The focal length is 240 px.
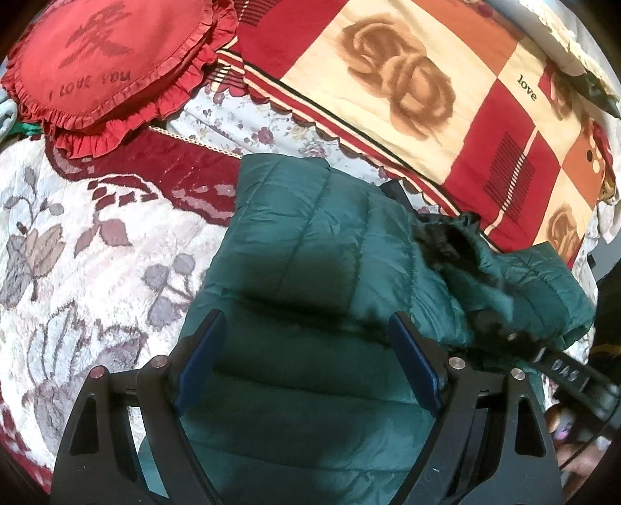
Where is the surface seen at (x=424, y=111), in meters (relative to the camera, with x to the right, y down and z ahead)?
(0.169, -0.206, 0.269)

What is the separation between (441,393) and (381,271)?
0.388 feet

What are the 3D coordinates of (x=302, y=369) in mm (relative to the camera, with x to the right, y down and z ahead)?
(-3, 66, 127)

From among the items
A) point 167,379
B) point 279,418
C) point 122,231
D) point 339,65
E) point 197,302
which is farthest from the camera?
point 339,65

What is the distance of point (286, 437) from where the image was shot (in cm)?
10.0

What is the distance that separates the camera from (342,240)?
183 mm

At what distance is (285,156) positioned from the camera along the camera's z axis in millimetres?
236

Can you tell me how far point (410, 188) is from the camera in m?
0.314

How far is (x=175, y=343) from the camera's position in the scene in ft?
0.455

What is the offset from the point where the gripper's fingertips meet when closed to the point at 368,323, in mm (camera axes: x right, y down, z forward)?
(41, 11, 21)

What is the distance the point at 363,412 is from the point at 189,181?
28.9cm

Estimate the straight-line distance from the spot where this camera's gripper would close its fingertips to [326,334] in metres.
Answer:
0.025

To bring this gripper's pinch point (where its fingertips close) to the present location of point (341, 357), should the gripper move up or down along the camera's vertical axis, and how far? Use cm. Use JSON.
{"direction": "down", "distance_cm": 2.9}

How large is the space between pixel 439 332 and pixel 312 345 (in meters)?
0.101

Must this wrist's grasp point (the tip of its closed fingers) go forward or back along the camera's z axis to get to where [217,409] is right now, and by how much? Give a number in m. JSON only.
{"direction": "back", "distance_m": 0.030}

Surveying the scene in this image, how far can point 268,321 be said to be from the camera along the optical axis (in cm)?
14.0

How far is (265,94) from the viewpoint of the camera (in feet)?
0.868

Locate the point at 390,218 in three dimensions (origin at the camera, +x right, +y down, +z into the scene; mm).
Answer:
(80, -35, 220)

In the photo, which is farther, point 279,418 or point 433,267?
point 433,267

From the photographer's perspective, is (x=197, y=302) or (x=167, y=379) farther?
(x=197, y=302)

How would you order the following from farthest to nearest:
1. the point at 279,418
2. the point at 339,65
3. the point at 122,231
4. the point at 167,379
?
the point at 339,65, the point at 122,231, the point at 279,418, the point at 167,379

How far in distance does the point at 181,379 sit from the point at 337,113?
1.057ft

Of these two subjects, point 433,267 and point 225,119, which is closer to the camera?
point 433,267

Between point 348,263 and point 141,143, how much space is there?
0.326 metres

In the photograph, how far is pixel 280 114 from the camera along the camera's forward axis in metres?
0.282

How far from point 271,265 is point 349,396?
3.84 inches

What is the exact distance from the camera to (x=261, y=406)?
0.353 ft
